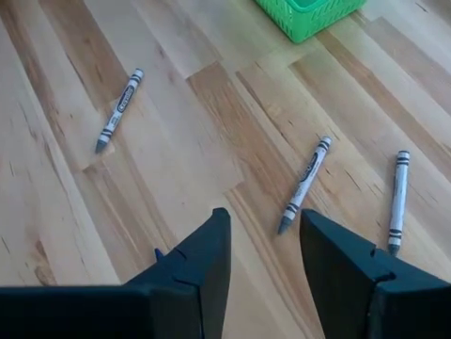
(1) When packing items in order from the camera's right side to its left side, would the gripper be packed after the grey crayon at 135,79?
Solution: no
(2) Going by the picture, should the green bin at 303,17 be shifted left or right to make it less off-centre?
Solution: left
